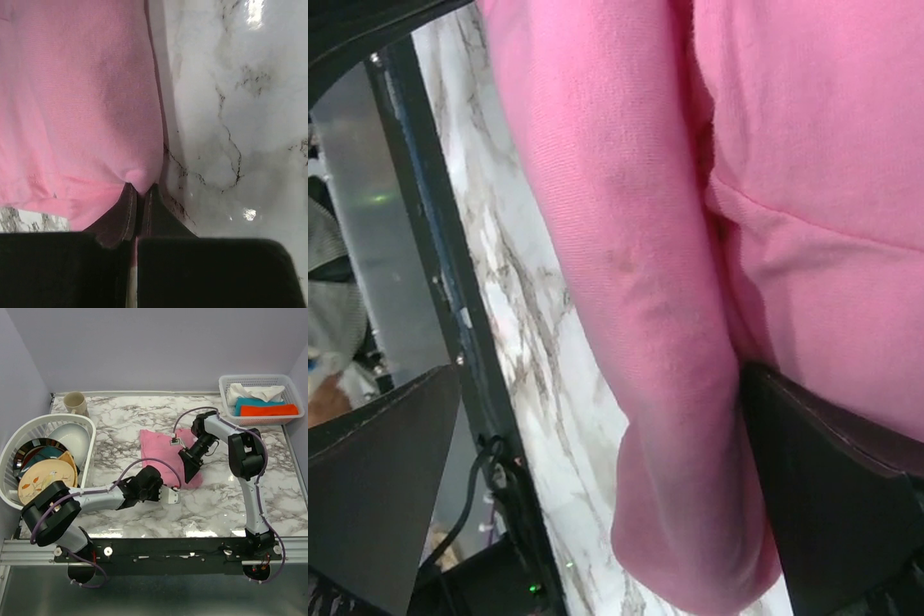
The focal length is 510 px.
the t-shirt seen at (x=654, y=320) camera distance ... 12.7 centimeters.
lateral correction for the t-shirt seen at (x=654, y=320) ... Right.
